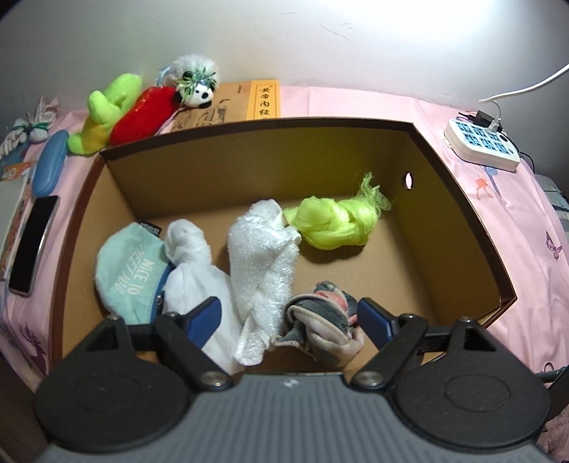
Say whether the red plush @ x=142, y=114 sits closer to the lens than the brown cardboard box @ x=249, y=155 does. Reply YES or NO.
NO
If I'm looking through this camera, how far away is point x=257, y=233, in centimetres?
About 20.3 centimetres
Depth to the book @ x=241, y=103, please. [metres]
About 0.407 metres
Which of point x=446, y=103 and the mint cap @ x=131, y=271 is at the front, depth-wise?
The mint cap @ x=131, y=271
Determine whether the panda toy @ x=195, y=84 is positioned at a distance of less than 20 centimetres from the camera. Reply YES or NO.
NO
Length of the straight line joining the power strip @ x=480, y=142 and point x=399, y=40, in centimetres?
About 24.9 centimetres
